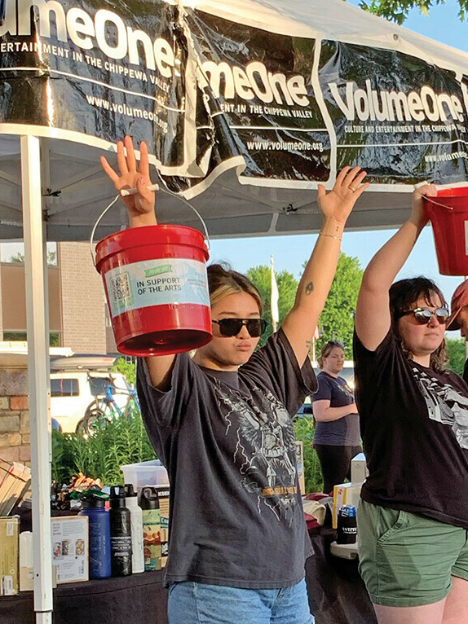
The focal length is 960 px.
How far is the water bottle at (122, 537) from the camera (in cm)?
357.6
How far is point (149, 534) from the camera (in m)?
3.705
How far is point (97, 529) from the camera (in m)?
3.533
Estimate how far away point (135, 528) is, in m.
3.623
